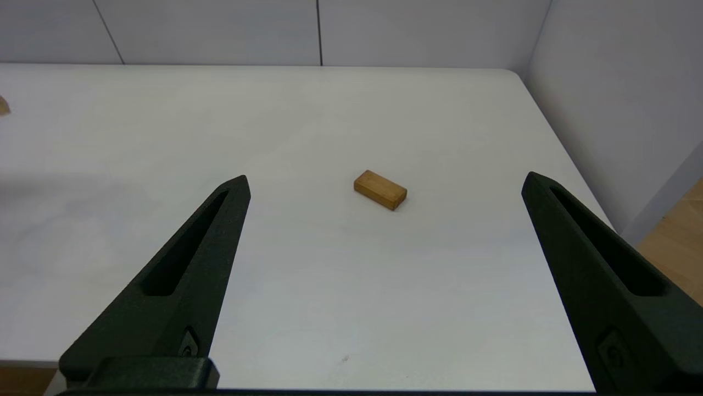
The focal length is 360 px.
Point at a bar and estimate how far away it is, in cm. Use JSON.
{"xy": [381, 190], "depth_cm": 42.4}
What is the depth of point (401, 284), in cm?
35.0
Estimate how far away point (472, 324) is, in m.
0.320
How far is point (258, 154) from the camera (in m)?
0.508
